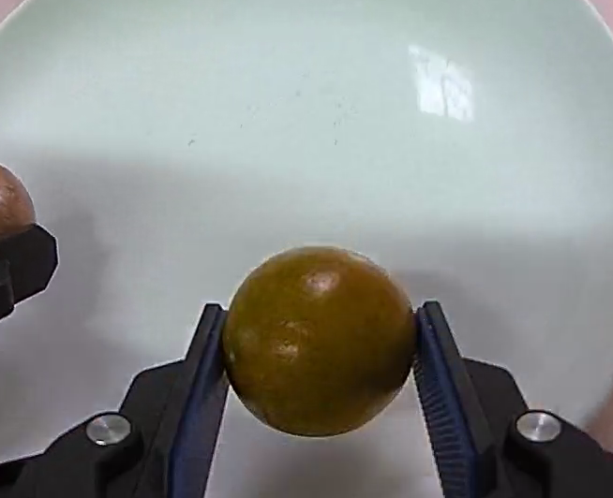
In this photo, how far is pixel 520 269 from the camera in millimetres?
156

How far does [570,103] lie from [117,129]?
0.527 feet

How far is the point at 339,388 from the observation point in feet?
0.327

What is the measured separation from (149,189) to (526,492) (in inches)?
6.28

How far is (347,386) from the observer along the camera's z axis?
0.327ft

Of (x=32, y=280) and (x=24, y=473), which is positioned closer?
(x=24, y=473)

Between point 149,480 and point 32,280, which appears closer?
point 149,480

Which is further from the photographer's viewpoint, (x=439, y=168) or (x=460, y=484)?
(x=439, y=168)

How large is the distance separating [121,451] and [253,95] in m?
0.152

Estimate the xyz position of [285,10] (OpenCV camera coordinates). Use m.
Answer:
(-0.009, -0.093, 0.214)

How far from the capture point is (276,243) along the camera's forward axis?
6.96 inches

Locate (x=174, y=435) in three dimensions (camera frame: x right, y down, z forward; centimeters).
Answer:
(-1.9, 2.8, 8.0)

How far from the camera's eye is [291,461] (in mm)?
148

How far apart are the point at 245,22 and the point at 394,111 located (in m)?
0.075

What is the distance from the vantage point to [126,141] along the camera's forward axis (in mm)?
205

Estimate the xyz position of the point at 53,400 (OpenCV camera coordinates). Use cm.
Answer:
(-7.9, 4.9, 16.6)

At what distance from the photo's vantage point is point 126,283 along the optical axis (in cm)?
18.0

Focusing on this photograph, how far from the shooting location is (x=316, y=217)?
0.178m

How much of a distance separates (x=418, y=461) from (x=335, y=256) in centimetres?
6.3

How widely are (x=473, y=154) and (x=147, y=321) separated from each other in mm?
114

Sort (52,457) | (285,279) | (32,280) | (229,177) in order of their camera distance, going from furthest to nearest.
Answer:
(229,177), (32,280), (285,279), (52,457)

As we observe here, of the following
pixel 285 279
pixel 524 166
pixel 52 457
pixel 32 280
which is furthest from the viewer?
pixel 524 166

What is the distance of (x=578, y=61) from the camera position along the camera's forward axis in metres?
0.161
